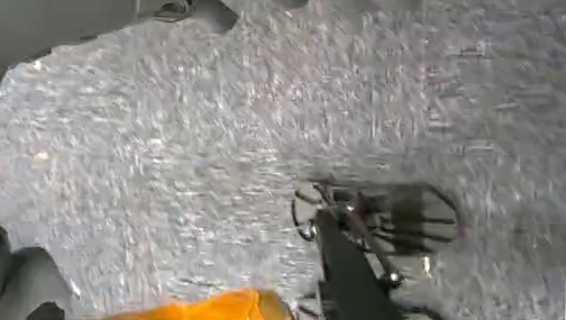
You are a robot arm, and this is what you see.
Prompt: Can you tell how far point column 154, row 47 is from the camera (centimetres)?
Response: 78.0

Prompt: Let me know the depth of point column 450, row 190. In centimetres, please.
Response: 64.1

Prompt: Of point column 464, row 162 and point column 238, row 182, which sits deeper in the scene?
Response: point column 238, row 182

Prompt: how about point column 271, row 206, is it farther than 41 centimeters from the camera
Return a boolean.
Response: true

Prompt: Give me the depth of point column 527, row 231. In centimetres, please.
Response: 61.6

